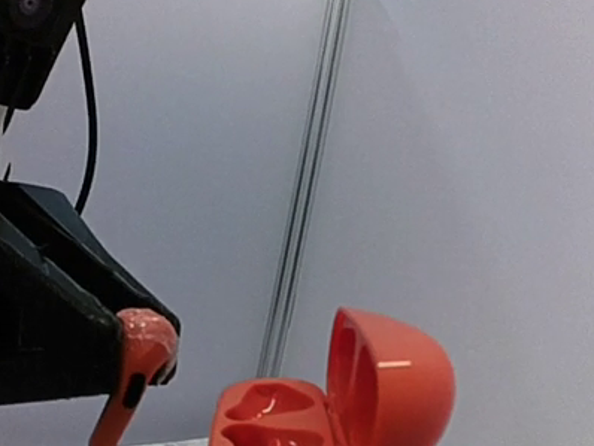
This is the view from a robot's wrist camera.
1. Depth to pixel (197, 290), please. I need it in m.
~0.870 m
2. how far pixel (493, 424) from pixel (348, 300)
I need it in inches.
~13.2 in
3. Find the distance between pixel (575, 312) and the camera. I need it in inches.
~23.1 in
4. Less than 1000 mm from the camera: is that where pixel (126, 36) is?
yes
